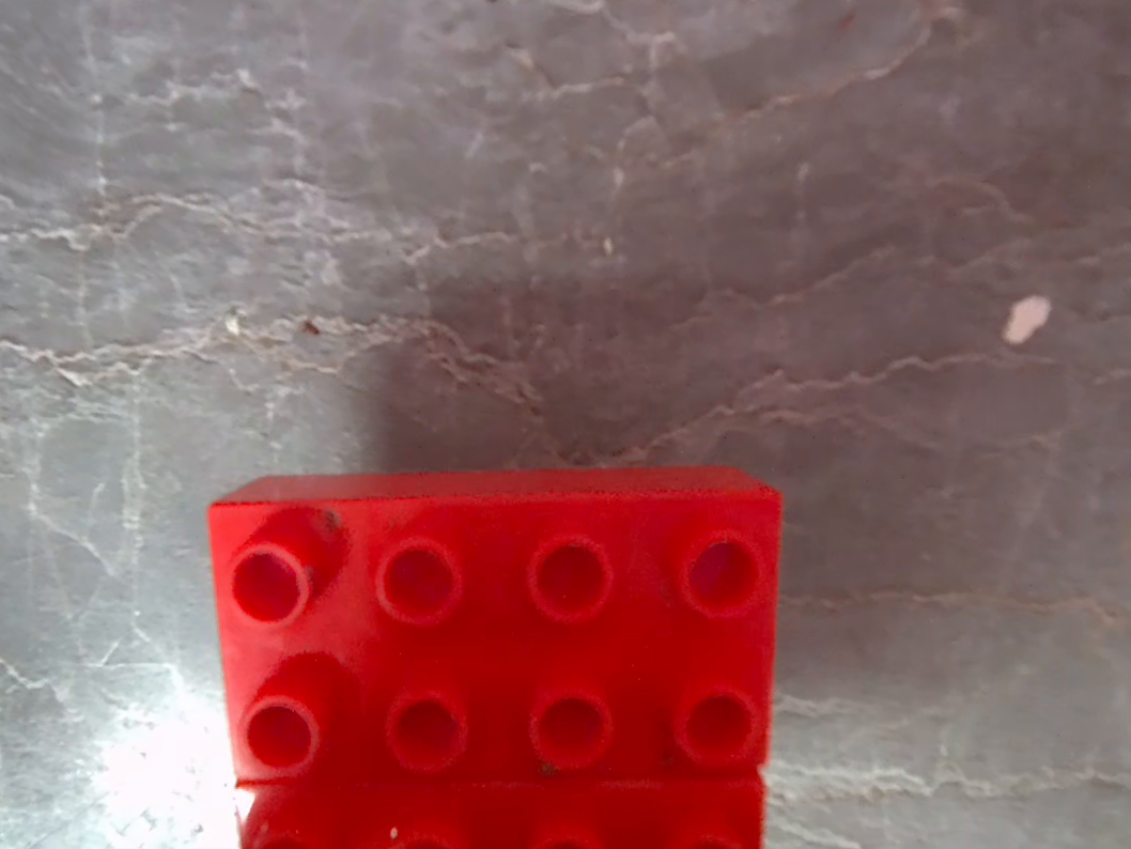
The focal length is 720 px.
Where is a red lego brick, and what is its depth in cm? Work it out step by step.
Position in the image: (473, 626)
Endpoints: (222, 630), (774, 622)
Span in pixels = √((774 - 222)² + (630 - 622)²) = 552 px
Actual span ≈ 6.2 cm
Distance = focal length × actual span / span in pixels = 720 × 6.2 / 552 = 8.1 cm
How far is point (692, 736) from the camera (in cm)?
8.1
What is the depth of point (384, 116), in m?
0.107
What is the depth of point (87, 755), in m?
0.127
